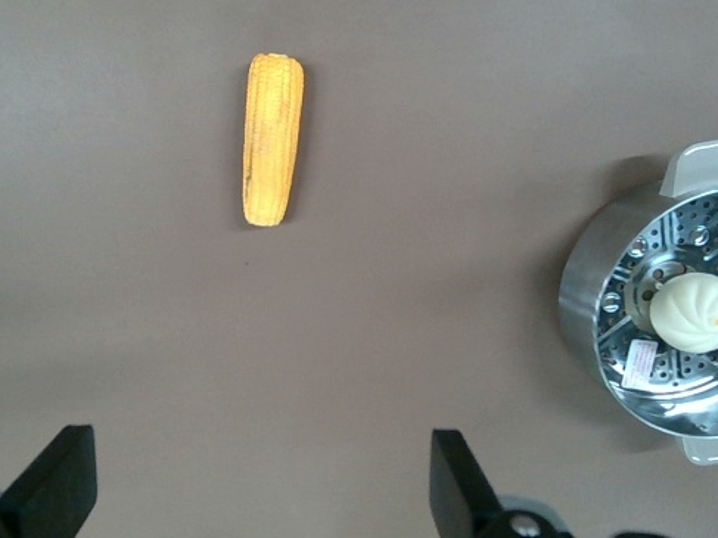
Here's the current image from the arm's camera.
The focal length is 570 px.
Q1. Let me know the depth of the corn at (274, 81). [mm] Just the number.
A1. 499

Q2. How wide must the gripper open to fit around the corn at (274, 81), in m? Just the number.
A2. 0.046

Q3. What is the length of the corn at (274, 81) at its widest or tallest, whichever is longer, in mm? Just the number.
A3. 153

